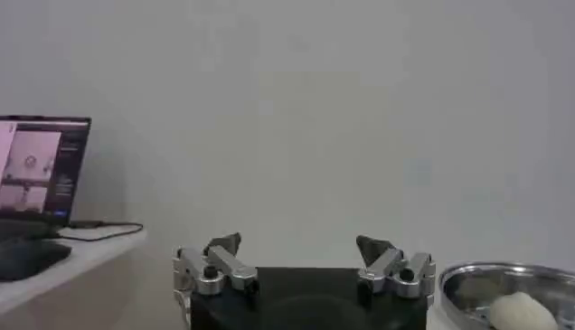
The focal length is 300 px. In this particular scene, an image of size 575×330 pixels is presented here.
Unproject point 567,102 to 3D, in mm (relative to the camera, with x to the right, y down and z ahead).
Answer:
(554, -123, 592)

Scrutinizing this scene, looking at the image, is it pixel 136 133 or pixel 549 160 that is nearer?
pixel 549 160

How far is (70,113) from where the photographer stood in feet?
2.692

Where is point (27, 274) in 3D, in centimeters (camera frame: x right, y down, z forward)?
(-37.5, 15.8, 42.5)

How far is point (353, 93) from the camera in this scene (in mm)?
677

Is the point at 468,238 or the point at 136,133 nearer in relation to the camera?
the point at 468,238

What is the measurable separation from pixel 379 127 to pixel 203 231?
1.664ft

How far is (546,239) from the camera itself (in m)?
0.626

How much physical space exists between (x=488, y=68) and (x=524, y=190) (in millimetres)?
268

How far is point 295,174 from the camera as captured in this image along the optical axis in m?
0.716

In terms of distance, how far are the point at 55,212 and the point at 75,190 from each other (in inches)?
2.43

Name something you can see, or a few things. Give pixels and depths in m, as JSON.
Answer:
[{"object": "laptop", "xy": [40, 168], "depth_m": 0.692}]

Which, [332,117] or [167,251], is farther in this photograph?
[167,251]

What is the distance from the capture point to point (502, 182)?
2.082 feet

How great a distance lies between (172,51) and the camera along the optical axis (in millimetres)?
751

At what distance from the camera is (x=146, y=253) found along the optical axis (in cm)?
80.9

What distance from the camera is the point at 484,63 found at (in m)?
0.620

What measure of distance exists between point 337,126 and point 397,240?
0.980 feet
